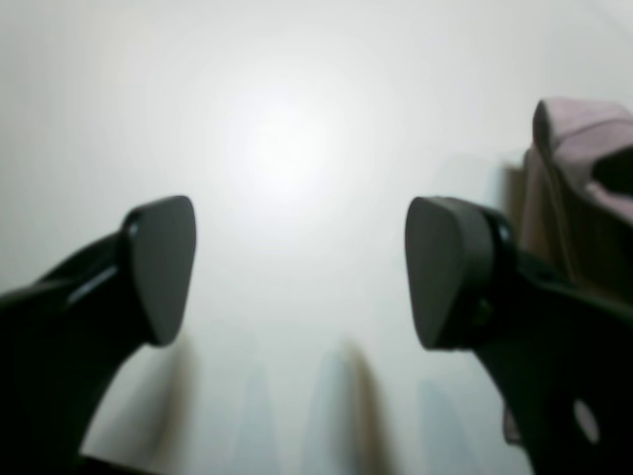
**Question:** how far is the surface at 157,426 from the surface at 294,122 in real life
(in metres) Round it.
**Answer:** Estimated: 0.16 m.

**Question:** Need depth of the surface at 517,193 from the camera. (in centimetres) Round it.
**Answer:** Depth: 21 cm.

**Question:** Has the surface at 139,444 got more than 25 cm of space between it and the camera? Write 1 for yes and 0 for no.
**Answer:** 0

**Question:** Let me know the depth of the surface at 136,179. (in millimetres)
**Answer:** Around 178 mm.

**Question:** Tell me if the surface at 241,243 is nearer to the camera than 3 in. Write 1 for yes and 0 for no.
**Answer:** 0

